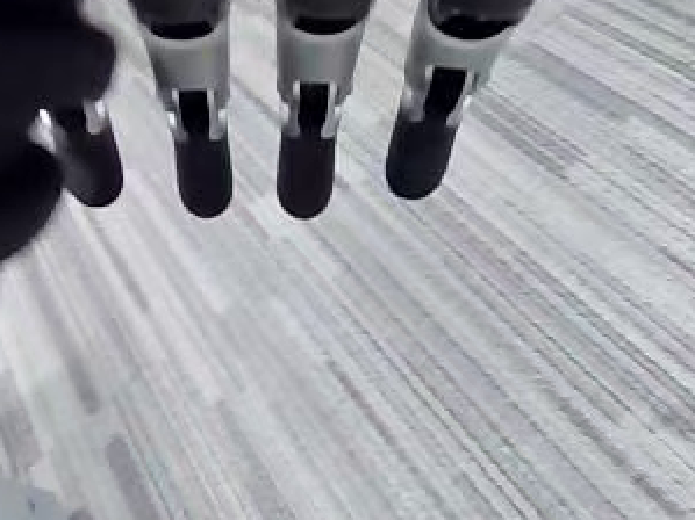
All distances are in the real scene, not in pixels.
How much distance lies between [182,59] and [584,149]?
58.0 cm

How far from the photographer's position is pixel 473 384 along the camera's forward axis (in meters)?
0.601

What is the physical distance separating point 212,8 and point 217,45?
0.013 m

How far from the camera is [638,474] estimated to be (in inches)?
20.47

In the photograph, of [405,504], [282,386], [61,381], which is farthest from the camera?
[61,381]

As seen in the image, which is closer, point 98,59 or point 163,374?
point 98,59

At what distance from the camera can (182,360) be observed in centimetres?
74.4

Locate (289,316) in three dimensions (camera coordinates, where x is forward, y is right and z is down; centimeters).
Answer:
(71.2, -5.8, 5.7)

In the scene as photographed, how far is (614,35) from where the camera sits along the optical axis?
74.2cm

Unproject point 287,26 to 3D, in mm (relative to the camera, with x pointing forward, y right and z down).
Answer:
(144, -12, -43)

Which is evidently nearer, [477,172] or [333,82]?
[333,82]

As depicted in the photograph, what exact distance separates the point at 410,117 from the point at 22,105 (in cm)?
10.2

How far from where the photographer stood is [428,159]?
168mm

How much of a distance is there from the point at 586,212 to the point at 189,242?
423 mm

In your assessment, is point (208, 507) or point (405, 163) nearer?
point (405, 163)

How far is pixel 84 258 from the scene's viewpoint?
0.893 m

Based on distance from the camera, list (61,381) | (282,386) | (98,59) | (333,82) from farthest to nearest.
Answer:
(61,381)
(282,386)
(333,82)
(98,59)

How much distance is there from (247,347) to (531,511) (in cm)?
31.6

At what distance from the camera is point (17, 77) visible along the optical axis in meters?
0.063

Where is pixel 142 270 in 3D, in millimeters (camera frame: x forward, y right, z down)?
(837, -238, 12)

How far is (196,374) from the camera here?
727 mm

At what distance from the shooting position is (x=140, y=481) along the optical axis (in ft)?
2.255

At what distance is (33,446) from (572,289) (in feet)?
1.935
